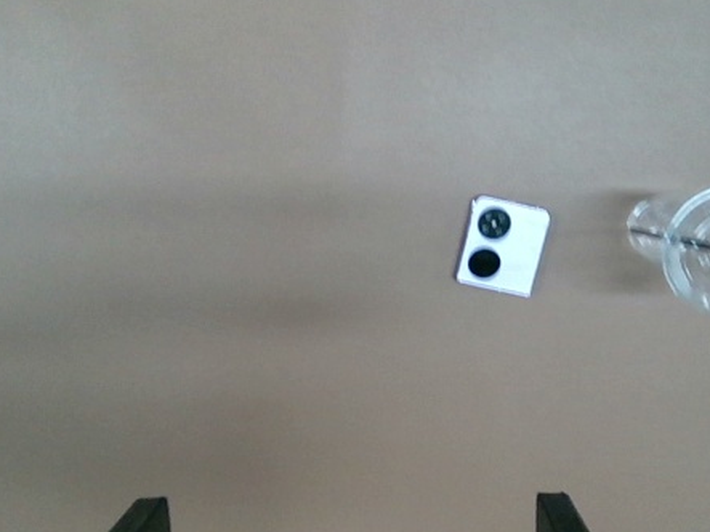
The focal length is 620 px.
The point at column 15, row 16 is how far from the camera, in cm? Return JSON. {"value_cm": 61.9}
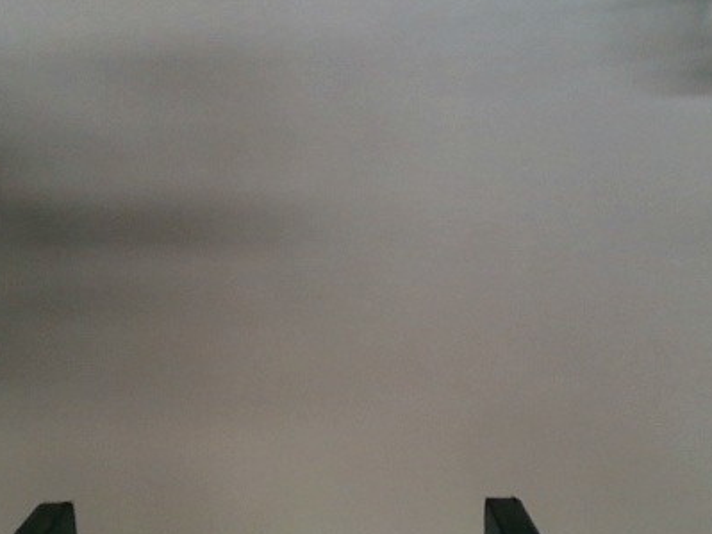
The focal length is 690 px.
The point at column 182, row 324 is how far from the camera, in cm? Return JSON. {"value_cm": 54.7}
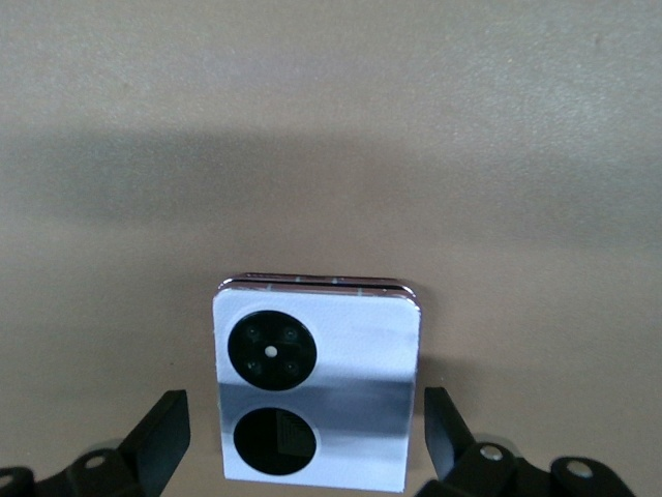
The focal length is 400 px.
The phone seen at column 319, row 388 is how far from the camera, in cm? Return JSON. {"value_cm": 15.0}
